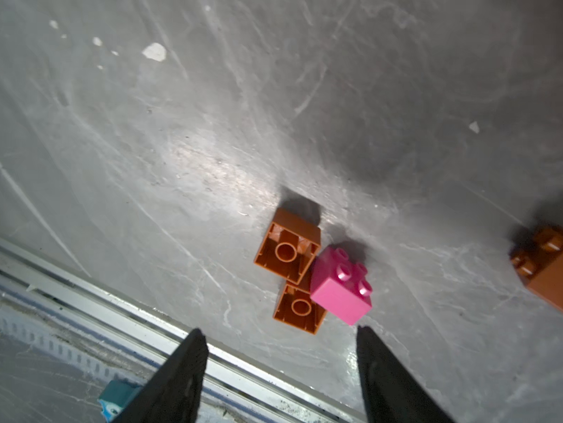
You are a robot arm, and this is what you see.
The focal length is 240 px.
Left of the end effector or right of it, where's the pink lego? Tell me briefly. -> Right for the pink lego.
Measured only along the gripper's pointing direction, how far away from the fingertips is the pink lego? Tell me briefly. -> About 0.040 m, forward only.
